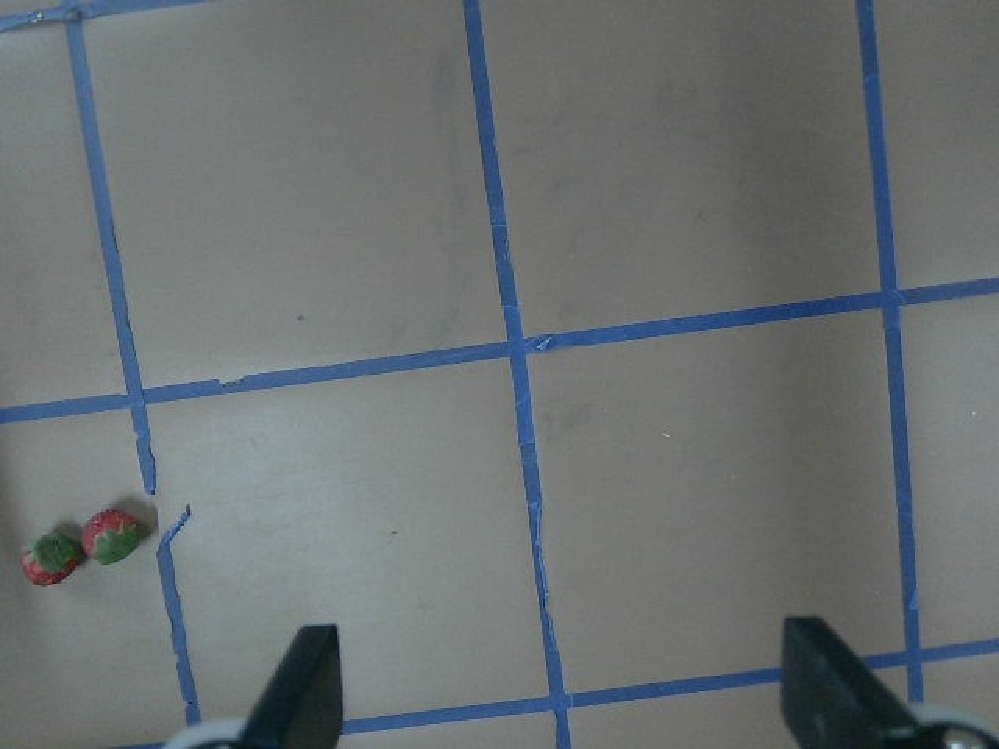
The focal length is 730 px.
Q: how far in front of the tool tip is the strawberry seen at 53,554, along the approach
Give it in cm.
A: 27
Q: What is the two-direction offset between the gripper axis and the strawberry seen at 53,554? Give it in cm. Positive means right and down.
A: (-29, 8)
